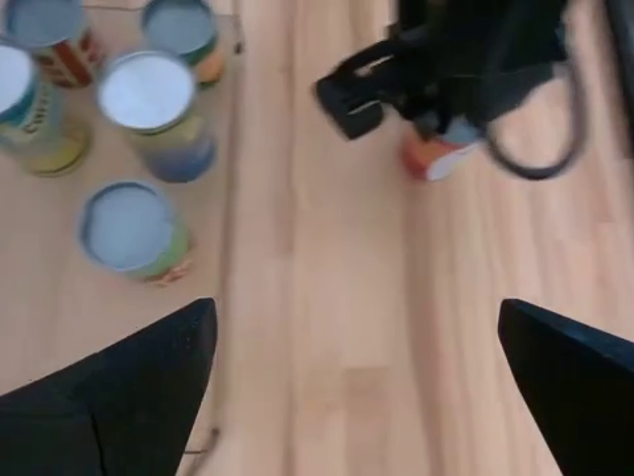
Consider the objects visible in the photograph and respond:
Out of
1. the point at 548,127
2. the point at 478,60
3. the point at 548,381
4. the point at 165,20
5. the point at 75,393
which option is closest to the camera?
the point at 75,393

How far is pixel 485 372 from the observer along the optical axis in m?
0.409

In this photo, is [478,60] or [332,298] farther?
[332,298]

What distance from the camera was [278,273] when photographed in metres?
0.416

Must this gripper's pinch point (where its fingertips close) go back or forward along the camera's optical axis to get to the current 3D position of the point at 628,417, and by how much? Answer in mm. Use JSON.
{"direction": "back", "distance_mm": 40}

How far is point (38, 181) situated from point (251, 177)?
205mm

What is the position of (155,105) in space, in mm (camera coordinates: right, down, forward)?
(-112, -92, 300)

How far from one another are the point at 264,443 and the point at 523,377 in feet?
1.082

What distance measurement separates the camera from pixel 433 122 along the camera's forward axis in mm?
328

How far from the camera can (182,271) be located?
0.379 metres

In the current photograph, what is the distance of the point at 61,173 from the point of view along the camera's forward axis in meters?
0.386

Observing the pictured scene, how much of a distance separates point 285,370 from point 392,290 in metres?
0.128

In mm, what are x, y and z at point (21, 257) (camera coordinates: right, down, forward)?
(-273, 18, 399)

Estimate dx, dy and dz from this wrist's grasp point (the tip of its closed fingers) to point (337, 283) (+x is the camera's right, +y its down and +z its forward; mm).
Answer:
(8, 25, 309)

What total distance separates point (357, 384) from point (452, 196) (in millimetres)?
215

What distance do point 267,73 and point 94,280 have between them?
276mm

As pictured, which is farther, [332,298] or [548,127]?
[548,127]

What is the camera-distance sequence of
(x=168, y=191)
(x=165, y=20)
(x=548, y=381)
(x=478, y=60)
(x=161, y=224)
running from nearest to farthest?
1. (x=548, y=381)
2. (x=478, y=60)
3. (x=161, y=224)
4. (x=165, y=20)
5. (x=168, y=191)

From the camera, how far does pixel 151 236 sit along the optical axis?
0.949 feet

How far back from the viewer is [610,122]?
1.621 ft

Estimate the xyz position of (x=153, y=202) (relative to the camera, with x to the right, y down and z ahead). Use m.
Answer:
(-0.111, -0.024, 0.294)

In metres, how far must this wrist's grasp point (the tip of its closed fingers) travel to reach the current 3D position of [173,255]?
0.238

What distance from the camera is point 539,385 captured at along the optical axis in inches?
3.63

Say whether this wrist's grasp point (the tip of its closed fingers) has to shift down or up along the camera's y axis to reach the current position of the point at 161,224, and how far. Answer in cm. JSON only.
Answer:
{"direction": "up", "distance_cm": 2.9}

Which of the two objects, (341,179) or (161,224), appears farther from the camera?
(341,179)

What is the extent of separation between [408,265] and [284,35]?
292 millimetres

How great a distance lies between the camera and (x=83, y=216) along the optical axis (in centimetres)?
28.7
